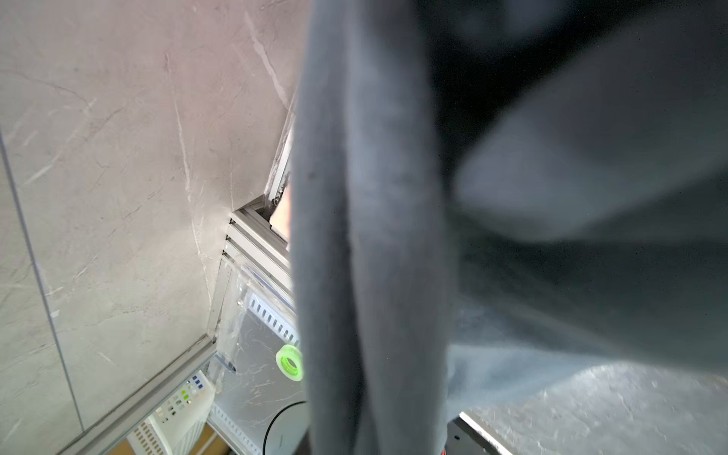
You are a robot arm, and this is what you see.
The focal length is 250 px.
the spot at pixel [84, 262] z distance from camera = 21 cm.
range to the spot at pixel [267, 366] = 42 cm.
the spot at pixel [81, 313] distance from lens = 23 cm.
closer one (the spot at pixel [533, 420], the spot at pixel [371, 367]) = The spot at pixel [371, 367].
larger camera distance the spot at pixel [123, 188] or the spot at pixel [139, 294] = The spot at pixel [139, 294].
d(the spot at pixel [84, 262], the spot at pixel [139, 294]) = 9 cm.
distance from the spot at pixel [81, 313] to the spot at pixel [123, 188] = 13 cm.
